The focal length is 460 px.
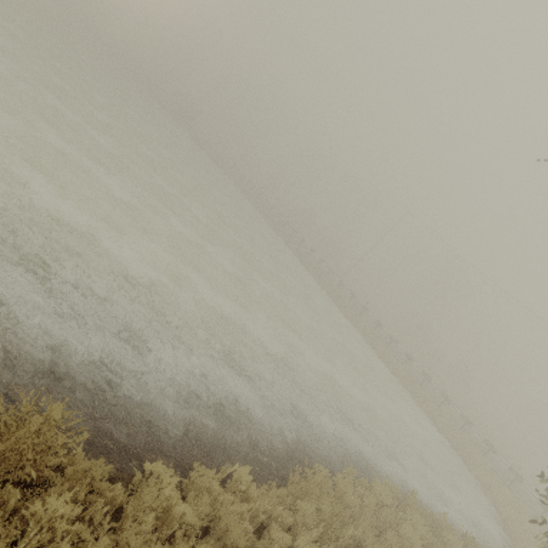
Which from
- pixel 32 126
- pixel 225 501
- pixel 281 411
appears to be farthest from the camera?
pixel 32 126

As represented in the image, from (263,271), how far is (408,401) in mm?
11086

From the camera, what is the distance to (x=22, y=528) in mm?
4758

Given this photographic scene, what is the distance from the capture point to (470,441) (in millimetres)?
24506

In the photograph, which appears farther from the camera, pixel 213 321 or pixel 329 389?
pixel 329 389

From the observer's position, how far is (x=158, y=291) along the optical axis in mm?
12404

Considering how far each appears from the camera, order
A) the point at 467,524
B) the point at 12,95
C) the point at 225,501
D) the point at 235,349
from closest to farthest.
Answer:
the point at 225,501 < the point at 235,349 < the point at 467,524 < the point at 12,95

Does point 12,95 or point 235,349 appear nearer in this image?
point 235,349

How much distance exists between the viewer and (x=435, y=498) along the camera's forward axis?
49.1 feet

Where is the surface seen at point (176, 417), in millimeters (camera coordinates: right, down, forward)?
(-1541, 2345, 8211)

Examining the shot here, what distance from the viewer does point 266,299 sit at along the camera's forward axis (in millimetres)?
20849

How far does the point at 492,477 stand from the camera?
22.7 m

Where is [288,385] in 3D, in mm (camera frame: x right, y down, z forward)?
(503, 3143, 13490)

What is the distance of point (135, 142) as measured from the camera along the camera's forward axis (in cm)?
2927

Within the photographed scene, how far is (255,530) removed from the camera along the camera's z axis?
23.8 ft

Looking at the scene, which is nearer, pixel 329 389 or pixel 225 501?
pixel 225 501

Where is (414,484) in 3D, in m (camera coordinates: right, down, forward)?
(4.50, 6.60, 14.52)

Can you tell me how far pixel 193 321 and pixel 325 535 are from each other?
6.14m

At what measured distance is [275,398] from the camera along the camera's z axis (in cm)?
1198
